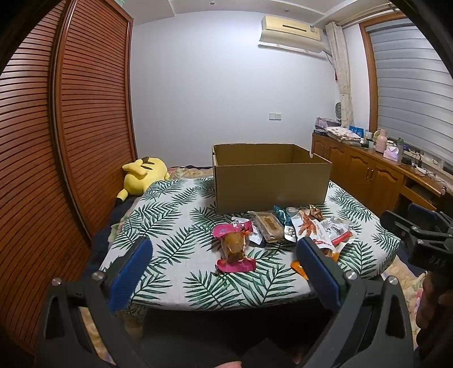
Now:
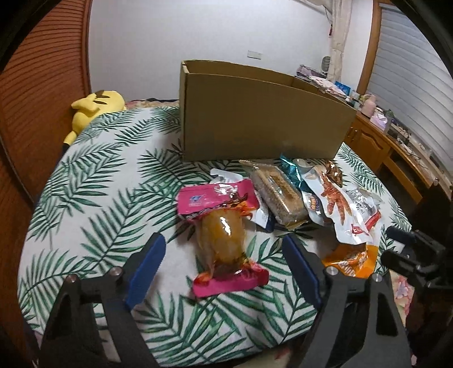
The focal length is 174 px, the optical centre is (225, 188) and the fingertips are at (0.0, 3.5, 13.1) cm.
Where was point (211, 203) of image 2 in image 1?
[230, 232]
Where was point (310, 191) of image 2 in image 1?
[291, 225]
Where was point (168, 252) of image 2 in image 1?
[207, 254]
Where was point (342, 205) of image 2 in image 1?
[310, 230]
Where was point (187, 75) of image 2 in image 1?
[215, 167]
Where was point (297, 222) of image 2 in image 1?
[275, 239]
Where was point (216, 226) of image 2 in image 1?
[230, 239]
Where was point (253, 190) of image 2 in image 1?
[252, 226]
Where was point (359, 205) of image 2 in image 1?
[328, 229]
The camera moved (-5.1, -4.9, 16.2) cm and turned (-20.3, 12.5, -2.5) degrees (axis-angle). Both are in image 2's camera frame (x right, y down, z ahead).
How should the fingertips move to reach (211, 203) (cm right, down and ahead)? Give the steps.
In image 1: (230, 232)
Lens distortion: too large to triangulate
Depth: about 16.4 cm
Right of the camera = (x - centre x) * depth / focal length = (211 - 225) * 16.4 / 174 = -1.3 cm
Down from the camera = (y - centre y) * depth / focal length = (203 - 188) * 16.4 / 174 = 1.4 cm
Offset = (right, down, depth) - fingertips = (-1.3, 1.4, 16.4) - (0.0, 3.5, 13.1) = (-1.3, -2.1, 3.3) cm
Between the fingers? no
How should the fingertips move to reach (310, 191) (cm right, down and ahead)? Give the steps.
In image 1: (291, 225)
Lens distortion: small
With the camera's turn undone = (291, 225) rotated by (20.3, -12.5, 2.5) degrees = (249, 164)
Shift in x = 249 - 310 = -61 px
Pixels from centre = 249 - 225 = 24 px
Depth = (focal length * move right - pixels from centre * move ahead) / shift = (174 * (-5.1) - 24 * 16.2) / (-61) = (-887.4 - 388.8) / (-61) = -1276.2 / (-61) = 20.9 cm
Right of the camera: about 11.2 cm
Down from the camera: about 0.5 cm
Offset = (right, down, depth) - fingertips = (11.2, 0.5, 20.9) - (0.0, 3.5, 13.1) = (11.2, -3.0, 7.8) cm
Between the fingers? no
